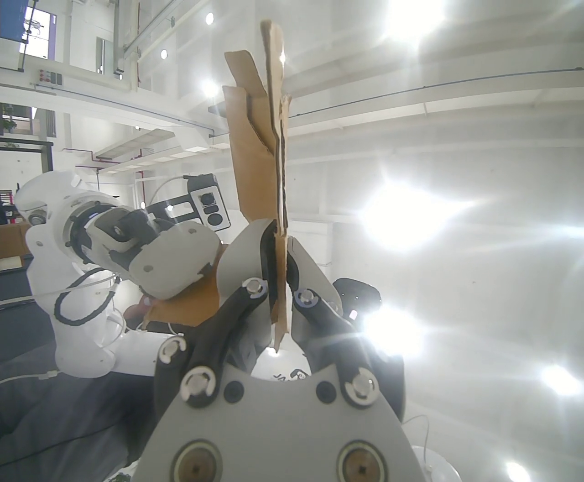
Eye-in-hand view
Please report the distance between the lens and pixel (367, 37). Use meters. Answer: 3.653 meters
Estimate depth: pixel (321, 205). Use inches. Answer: 215.1 inches
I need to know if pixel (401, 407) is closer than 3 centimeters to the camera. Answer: no
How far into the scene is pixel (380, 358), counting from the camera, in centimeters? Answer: 7.1 centimeters
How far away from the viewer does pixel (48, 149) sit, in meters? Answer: 1.291 meters
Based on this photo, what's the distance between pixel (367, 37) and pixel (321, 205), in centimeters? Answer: 331.5 centimeters
